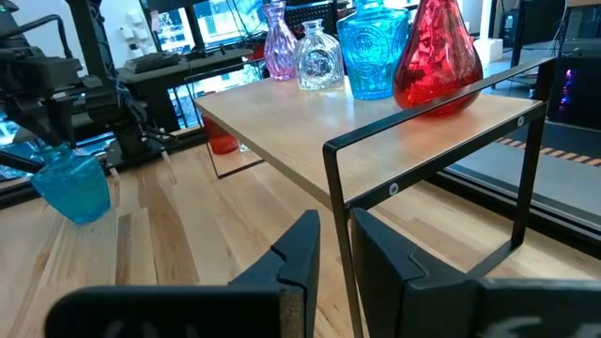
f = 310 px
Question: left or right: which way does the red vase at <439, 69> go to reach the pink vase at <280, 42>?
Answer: left

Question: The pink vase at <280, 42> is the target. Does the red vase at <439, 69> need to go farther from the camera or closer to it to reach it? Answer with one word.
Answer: farther

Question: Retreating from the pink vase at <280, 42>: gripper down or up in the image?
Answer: down

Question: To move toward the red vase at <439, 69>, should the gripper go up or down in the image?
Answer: up

